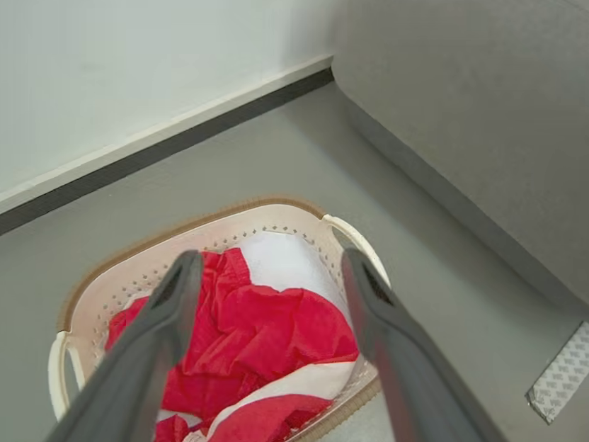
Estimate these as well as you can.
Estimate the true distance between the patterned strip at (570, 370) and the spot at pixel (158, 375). 572 mm
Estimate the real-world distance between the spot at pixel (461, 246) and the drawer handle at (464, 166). I don't see a drawer handle.
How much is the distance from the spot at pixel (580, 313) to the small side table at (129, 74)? I don't see the small side table anywhere in the frame.
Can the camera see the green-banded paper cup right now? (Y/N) N
